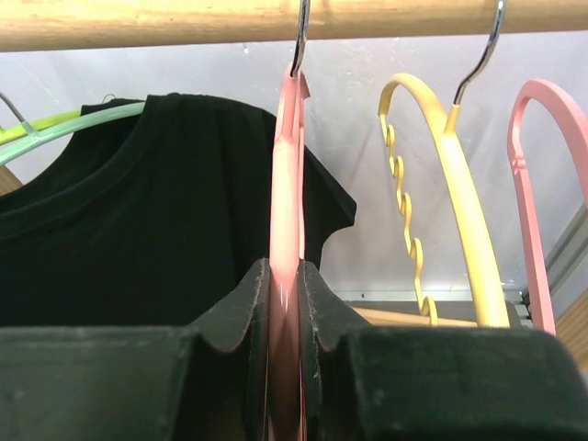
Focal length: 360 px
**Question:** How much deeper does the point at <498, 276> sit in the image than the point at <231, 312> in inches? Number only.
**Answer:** 2.2

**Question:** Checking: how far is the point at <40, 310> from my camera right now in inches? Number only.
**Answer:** 11.0

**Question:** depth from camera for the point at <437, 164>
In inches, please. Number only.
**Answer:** 18.9

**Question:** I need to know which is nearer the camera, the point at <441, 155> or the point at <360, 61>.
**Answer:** point at <441, 155>

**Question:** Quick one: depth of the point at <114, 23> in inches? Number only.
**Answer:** 6.4

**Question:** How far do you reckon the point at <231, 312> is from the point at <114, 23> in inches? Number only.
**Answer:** 5.8

